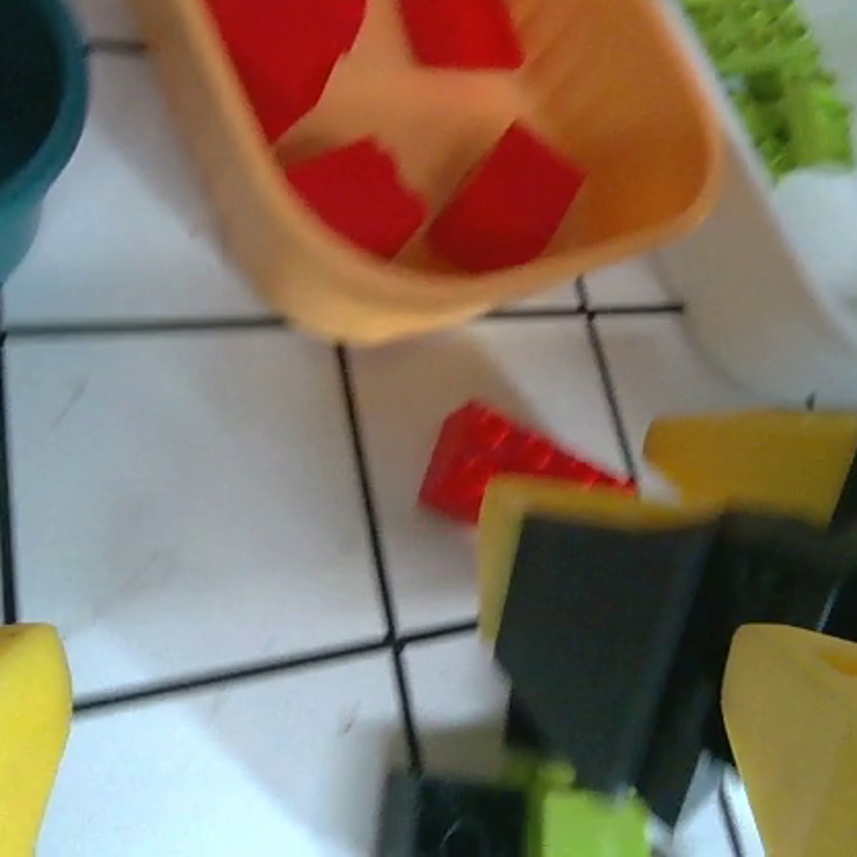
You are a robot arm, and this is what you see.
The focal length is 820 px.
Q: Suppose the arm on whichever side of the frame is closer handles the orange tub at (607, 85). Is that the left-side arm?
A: no
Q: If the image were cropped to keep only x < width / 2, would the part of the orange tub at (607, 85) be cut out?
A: yes
